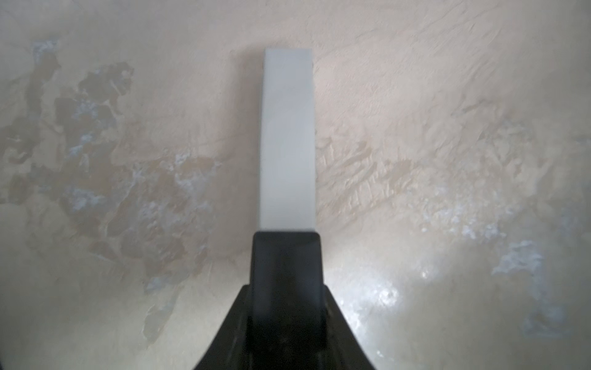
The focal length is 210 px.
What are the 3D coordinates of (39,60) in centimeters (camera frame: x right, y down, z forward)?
(-16.9, -7.7, 14.2)

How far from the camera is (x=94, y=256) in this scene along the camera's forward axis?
0.445ft

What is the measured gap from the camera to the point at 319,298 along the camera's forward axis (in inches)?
2.84

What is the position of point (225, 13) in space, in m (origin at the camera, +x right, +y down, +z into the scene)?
(-0.039, -0.106, 0.141)

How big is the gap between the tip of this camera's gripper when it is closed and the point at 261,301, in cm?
2.4

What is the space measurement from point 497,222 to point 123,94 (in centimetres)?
25.8

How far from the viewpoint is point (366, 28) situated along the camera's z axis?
5.45 inches

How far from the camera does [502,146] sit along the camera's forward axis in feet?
0.437

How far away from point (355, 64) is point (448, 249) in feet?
0.416

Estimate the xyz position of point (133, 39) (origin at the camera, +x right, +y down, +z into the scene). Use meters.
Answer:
(-0.103, -0.089, 0.142)

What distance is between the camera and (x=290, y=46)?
0.139 metres

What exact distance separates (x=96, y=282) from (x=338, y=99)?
0.195m

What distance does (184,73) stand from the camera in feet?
0.458

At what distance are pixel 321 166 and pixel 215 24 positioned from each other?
0.378ft

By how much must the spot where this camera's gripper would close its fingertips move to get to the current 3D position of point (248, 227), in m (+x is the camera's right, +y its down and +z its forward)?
(-0.022, -0.022, 0.040)

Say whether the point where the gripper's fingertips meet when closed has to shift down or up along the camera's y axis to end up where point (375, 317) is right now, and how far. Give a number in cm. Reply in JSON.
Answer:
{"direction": "down", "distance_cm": 3.1}

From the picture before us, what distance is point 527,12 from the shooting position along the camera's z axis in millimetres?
137

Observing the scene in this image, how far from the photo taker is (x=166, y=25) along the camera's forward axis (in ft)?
0.464

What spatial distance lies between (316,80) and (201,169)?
94 millimetres

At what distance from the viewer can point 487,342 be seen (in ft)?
0.422

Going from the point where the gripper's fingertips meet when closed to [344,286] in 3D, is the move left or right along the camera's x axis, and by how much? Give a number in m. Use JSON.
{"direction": "right", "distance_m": 0.040}

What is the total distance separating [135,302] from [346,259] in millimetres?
139
